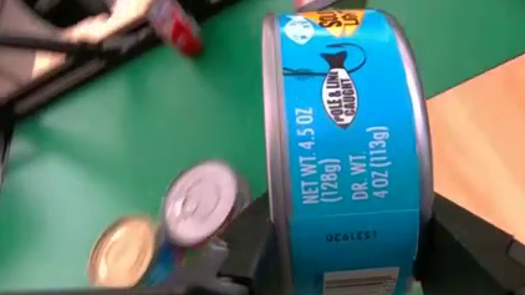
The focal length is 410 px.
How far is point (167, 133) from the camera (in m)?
0.50
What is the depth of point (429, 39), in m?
0.42
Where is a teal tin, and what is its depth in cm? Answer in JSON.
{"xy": [343, 152], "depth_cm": 8.7}
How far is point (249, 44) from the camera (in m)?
0.52
